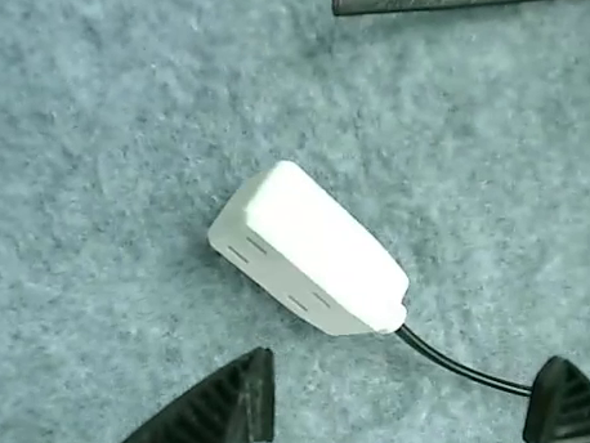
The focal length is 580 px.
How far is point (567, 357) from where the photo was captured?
7.24 inches

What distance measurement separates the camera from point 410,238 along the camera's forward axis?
172 mm

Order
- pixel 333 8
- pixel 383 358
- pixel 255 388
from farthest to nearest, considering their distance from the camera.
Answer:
pixel 383 358 > pixel 333 8 > pixel 255 388

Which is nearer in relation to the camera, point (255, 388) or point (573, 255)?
point (255, 388)

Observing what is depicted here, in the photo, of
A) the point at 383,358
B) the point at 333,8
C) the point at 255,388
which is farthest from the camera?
the point at 383,358

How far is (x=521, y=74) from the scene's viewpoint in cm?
16.8

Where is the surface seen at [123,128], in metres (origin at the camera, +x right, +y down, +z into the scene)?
(-0.046, -0.025, 0.159)

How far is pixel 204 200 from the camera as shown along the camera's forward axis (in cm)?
16.5

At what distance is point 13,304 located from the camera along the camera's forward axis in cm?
16.3

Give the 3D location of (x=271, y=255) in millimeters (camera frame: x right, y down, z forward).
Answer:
(-6, 9, 147)

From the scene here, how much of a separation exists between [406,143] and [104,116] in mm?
83

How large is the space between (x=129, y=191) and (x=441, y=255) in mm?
92

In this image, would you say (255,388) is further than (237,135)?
No

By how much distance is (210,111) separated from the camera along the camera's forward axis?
0.528ft

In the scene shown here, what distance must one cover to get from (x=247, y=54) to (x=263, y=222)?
49 millimetres

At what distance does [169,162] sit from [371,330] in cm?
7.1

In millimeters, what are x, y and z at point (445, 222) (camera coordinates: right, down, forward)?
(45, 0, 172)

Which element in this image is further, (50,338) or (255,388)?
(50,338)

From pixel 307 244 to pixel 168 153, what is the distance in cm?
4.8

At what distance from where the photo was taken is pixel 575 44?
16.9 centimetres

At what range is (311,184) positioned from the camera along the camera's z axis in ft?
0.470

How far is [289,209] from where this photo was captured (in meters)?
0.142

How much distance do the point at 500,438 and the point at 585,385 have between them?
3.65 inches
